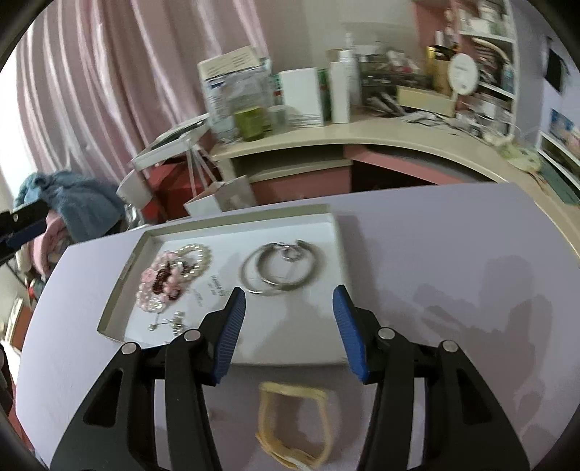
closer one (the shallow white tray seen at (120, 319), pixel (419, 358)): pixel (419, 358)
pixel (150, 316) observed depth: 8.7 inches
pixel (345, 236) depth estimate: 10.4 inches
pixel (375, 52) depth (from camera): 23.0 inches
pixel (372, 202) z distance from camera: 11.9 inches
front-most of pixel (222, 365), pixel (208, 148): pixel (222, 365)
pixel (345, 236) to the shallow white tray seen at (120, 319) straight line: 12.5 inches
